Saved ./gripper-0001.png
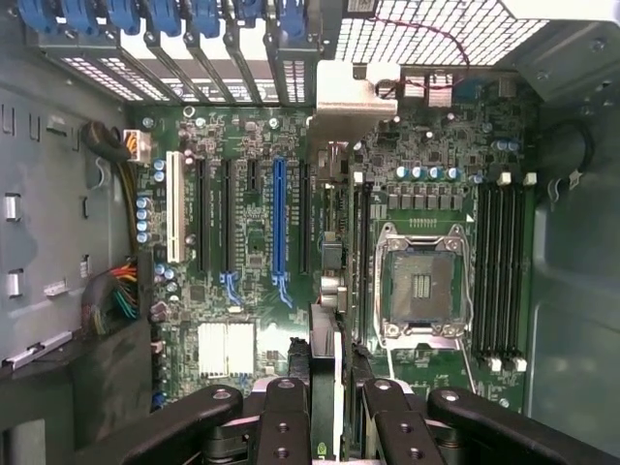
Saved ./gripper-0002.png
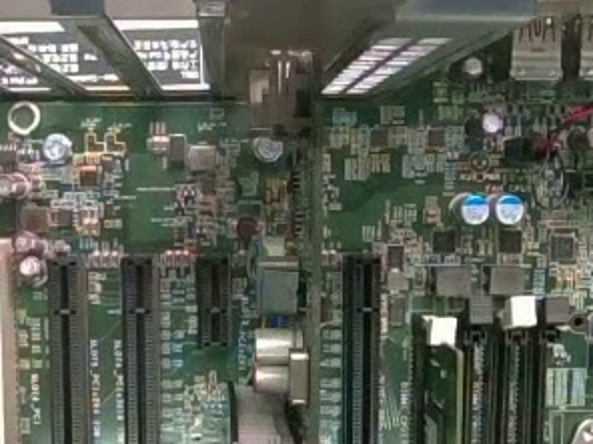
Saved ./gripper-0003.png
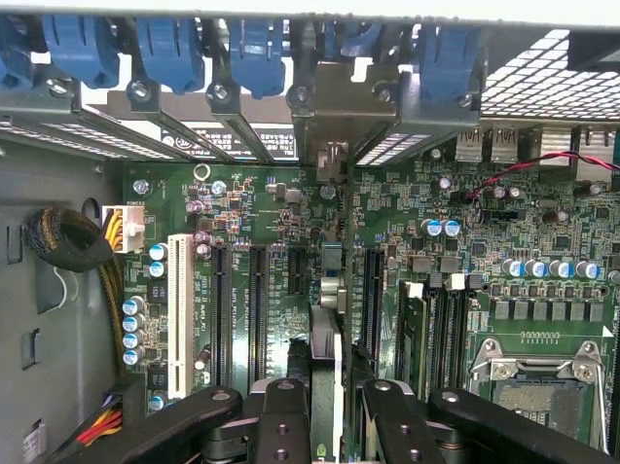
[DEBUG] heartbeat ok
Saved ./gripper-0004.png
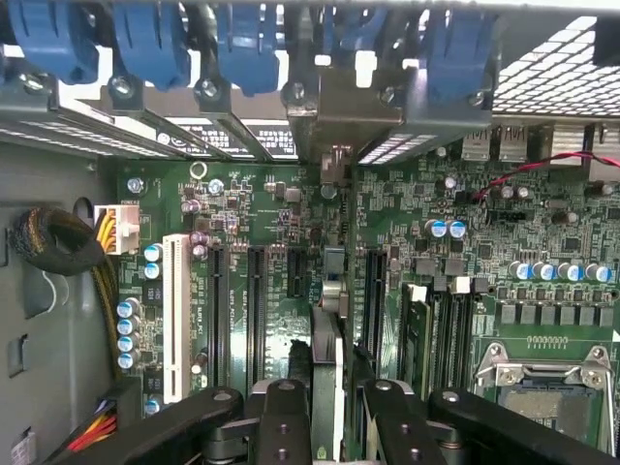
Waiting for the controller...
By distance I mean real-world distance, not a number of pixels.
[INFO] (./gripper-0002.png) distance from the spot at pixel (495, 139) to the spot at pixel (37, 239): 13cm
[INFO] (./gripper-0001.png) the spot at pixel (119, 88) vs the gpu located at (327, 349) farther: The spot at pixel (119, 88)
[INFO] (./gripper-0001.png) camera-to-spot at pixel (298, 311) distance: 31cm
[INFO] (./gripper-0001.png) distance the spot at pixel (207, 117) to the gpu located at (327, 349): 23cm
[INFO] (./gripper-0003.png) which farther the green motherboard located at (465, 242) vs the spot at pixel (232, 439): The green motherboard located at (465, 242)
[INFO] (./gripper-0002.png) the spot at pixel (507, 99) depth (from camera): 22cm
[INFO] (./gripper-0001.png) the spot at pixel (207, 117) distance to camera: 30cm
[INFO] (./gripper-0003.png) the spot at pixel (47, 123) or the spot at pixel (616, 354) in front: The spot at pixel (47, 123)
